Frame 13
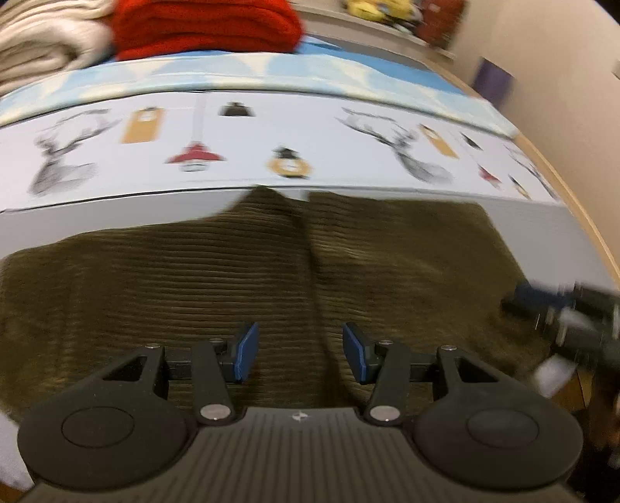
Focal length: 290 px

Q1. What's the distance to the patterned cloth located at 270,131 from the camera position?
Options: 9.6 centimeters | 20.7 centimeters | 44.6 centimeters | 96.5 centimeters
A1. 44.6 centimeters

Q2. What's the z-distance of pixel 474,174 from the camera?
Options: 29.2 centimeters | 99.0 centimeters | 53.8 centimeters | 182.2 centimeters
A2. 53.8 centimeters

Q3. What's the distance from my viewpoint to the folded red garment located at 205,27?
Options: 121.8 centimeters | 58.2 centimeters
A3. 58.2 centimeters

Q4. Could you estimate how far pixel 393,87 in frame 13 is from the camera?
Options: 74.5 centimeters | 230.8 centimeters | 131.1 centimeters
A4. 74.5 centimeters

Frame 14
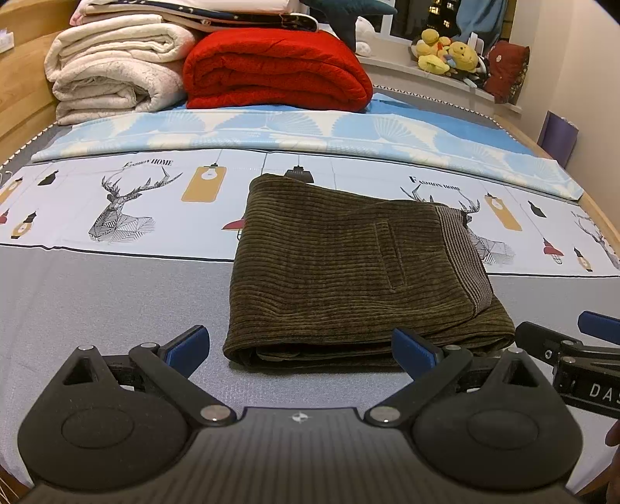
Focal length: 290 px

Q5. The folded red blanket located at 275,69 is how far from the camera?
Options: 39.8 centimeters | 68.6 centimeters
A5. 68.6 centimeters

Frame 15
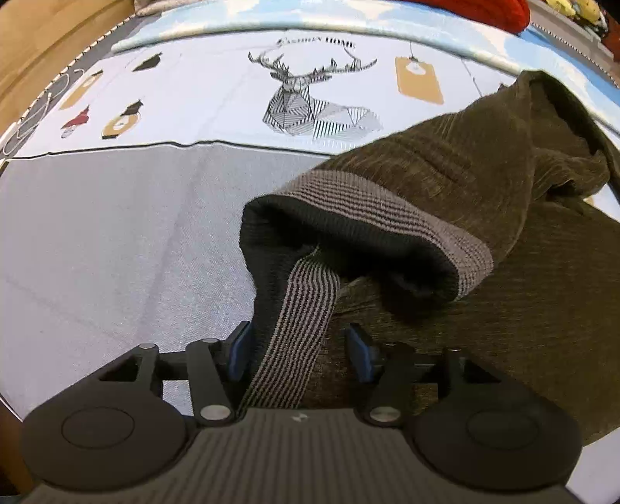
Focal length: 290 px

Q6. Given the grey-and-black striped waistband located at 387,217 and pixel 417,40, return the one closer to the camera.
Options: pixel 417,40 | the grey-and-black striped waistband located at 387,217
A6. the grey-and-black striped waistband located at 387,217

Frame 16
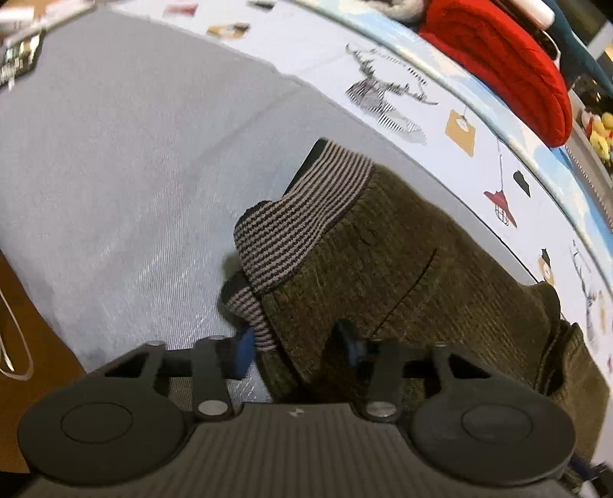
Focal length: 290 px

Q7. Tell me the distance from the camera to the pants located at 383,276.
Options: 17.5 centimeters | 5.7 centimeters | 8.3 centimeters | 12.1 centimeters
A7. 17.5 centimeters

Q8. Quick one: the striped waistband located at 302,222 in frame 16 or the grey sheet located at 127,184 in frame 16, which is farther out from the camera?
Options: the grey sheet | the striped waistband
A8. the grey sheet

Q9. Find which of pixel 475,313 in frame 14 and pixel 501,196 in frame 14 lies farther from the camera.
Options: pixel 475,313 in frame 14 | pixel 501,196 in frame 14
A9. pixel 501,196 in frame 14

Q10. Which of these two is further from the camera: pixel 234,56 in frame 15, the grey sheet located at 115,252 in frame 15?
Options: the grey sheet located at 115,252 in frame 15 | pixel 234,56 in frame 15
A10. pixel 234,56 in frame 15

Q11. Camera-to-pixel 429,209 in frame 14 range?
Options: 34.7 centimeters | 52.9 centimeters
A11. 34.7 centimeters

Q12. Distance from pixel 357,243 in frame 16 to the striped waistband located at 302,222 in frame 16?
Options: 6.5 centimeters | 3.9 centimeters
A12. 3.9 centimeters

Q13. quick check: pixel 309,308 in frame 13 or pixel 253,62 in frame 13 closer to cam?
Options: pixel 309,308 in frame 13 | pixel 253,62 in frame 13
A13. pixel 309,308 in frame 13

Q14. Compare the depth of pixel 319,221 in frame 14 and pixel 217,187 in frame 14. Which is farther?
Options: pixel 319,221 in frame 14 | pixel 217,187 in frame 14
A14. pixel 217,187 in frame 14

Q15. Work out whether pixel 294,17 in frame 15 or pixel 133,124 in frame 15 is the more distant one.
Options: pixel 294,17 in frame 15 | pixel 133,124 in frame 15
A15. pixel 294,17 in frame 15

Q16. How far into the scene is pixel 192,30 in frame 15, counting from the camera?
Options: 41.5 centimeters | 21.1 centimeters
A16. 41.5 centimeters

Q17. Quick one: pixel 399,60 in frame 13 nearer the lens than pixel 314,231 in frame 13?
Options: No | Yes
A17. No

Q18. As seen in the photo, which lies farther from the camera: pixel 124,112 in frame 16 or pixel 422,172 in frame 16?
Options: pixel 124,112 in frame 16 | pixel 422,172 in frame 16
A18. pixel 422,172 in frame 16

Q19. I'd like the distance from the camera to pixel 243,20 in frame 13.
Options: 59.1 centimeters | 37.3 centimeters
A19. 59.1 centimeters

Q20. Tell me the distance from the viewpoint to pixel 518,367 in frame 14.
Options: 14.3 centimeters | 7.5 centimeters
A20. 7.5 centimeters

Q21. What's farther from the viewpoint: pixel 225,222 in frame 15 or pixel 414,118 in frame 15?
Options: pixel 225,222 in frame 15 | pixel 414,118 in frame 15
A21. pixel 414,118 in frame 15

